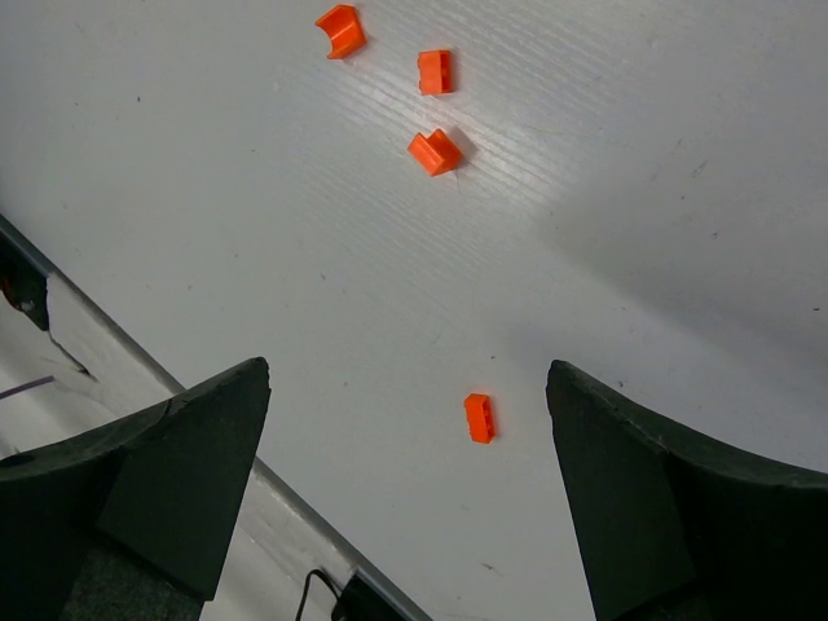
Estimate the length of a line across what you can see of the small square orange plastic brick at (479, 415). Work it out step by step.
Physical size ~ 2.6 cm
Endpoints: (475, 393), (484, 443)
Apparent size = sqrt((484 - 475)**2 + (443 - 393)**2) = 51 px
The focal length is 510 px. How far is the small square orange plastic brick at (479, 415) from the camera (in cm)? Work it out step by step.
Distance = focal length * physical size / apparent size = 510 * 2.6 / 51 = 26.0 cm
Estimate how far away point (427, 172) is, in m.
0.205
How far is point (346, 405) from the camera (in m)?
0.316
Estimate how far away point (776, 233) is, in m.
0.161
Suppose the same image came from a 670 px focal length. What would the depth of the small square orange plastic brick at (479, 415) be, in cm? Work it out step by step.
Distance = focal length * physical size / apparent size = 670 * 2.6 / 51 = 34.2 cm
